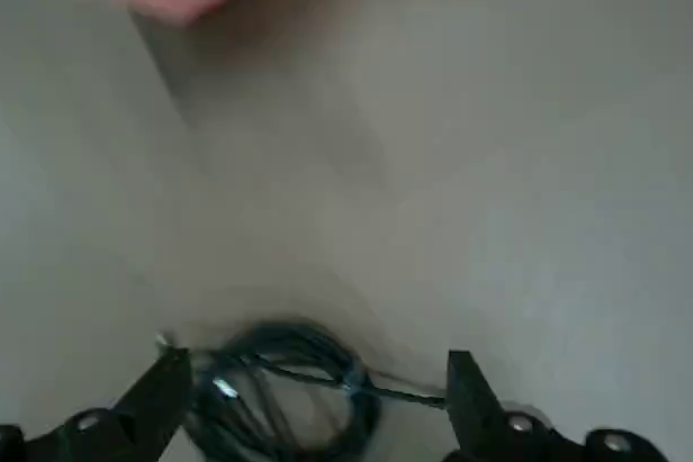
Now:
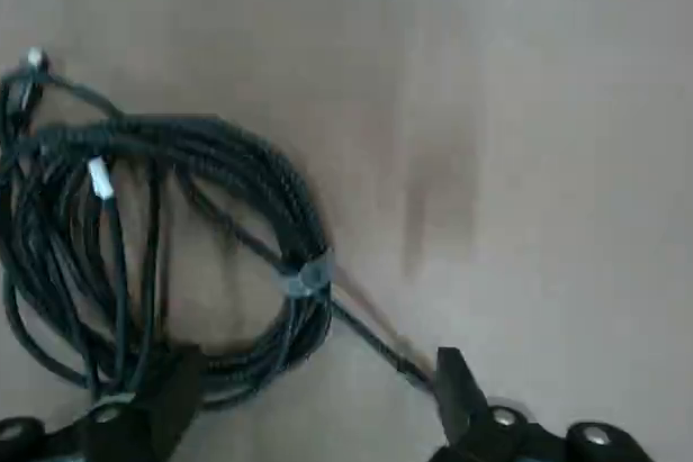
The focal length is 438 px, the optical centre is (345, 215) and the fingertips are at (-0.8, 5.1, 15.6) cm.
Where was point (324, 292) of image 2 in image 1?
[365, 385]
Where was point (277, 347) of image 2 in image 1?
[357, 428]
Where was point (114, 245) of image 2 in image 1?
[247, 416]
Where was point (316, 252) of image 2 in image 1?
[346, 366]
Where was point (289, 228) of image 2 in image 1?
[331, 364]
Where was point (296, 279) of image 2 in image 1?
[344, 387]
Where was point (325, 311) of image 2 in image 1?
[372, 395]
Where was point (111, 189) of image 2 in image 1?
[233, 389]
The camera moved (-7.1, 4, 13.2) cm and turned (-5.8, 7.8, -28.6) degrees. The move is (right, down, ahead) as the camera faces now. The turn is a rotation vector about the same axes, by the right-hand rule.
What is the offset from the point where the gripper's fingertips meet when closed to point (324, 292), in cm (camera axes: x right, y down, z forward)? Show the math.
Same point in image 1: (365, 385)
Lens distortion: small
With the camera's turn undone = (365, 385) rotated by (5.8, -7.8, 28.6) degrees = (236, 314)
Shift in x = 236 - 324 = -88 px
Pixels from centre = 236 - 345 = -109 px
Depth = (focal length * move right - pixels from centre * move ahead) / shift = (438 * (-7.1) - (-109) * 13.2) / (-88) = (-3109.8 - (-1438.8)) / (-88) = -1671 / (-88) = 19.0 cm
Right of the camera = (x - centre x) * depth / focal length = (324 - 345) * 19.0 / 438 = -0.9 cm
Down from the camera = (y - centre y) * depth / focal length = (292 - 215) * 19.0 / 438 = 3.3 cm
Offset = (right, down, depth) - fingertips = (-0.9, 3.3, 19.0) - (-0.8, 5.1, 15.6) = (-0.1, -1.8, 3.4) cm
Between the fingers? no
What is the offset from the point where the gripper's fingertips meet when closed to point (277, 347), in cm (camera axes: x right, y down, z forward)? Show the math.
Same point in image 1: (357, 428)
Lens distortion: small
With the camera's turn undone = (357, 428) rotated by (5.8, -7.8, 28.6) degrees = (209, 347)
Shift in x = 209 - 277 = -68 px
Pixels from centre = 209 - 345 = -136 px
Depth = (focal length * move right - pixels from centre * move ahead) / shift = (438 * (-7.1) - (-136) * 13.2) / (-68) = (-3109.8 - (-1795.2)) / (-68) = -1314.6 / (-68) = 19.3 cm
Right of the camera = (x - centre x) * depth / focal length = (277 - 345) * 19.3 / 438 = -3.0 cm
Down from the camera = (y - centre y) * depth / focal length = (347 - 215) * 19.3 / 438 = 5.8 cm
Offset = (right, down, depth) - fingertips = (-3.0, 5.8, 19.3) - (-0.8, 5.1, 15.6) = (-2.2, 0.7, 3.7) cm
Between the fingers? no
